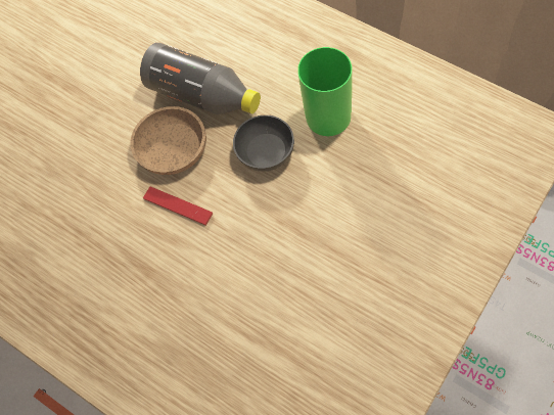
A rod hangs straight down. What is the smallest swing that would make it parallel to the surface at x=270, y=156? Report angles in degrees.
Approximately 90 degrees
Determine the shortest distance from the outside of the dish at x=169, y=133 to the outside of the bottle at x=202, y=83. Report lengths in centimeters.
Approximately 0.8 centimetres
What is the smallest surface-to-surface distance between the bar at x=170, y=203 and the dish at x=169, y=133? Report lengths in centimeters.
Approximately 1.8 centimetres
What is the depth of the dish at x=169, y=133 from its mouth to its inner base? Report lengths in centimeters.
Approximately 2.0 centimetres
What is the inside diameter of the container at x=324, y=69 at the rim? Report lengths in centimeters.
Approximately 6.4 centimetres
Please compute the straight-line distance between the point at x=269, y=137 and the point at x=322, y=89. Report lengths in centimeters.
Approximately 9.9 centimetres
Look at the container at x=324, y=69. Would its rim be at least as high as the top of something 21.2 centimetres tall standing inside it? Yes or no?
No
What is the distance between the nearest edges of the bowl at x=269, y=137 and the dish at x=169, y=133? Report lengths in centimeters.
Approximately 3.9 centimetres
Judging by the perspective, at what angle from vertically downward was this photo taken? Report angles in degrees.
Approximately 26 degrees
